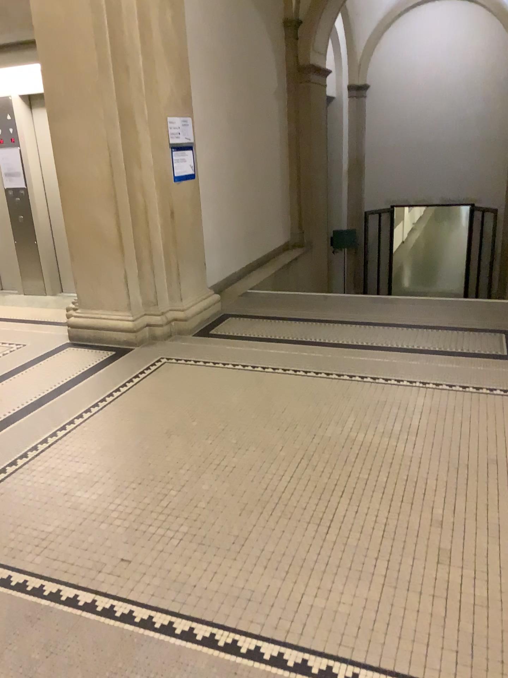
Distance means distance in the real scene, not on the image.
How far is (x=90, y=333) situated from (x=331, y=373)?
2.23 m

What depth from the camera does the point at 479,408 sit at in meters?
3.38

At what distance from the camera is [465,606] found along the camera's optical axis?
6.43 feet

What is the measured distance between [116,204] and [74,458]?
7.55 feet

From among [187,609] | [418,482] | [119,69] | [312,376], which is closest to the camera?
[187,609]

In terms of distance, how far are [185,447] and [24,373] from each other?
71.8 inches

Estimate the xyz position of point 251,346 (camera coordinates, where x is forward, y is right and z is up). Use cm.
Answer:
(454, -1, -12)

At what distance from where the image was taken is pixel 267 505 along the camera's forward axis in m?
2.56

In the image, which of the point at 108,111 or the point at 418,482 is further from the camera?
the point at 108,111

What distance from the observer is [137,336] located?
4.93 meters

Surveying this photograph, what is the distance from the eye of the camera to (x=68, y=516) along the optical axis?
101 inches

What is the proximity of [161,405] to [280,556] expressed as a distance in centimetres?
162

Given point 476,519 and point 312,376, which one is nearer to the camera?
point 476,519

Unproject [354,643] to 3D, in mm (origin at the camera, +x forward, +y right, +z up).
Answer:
(1836, 332, -1018)

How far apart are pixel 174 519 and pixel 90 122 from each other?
3.20m

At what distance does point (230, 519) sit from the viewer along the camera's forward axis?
8.17ft

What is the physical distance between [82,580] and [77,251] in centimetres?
318

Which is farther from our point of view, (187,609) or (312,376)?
(312,376)

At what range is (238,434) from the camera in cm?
322

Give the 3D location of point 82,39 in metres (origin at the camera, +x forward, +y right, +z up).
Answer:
(4.17, -1.27, 2.16)

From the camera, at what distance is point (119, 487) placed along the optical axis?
2773mm

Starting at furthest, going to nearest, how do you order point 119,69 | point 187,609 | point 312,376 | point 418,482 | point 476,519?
1. point 119,69
2. point 312,376
3. point 418,482
4. point 476,519
5. point 187,609

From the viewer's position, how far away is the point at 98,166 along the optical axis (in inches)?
175
